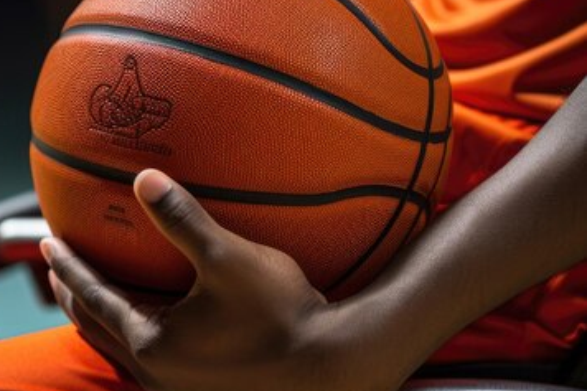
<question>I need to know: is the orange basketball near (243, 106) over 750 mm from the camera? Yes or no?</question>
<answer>yes</answer>
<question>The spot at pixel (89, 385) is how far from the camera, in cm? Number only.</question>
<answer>132.8</answer>
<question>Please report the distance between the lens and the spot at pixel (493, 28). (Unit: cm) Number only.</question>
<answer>138.8</answer>
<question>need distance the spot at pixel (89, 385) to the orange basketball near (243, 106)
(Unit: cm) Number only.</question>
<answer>21.2</answer>
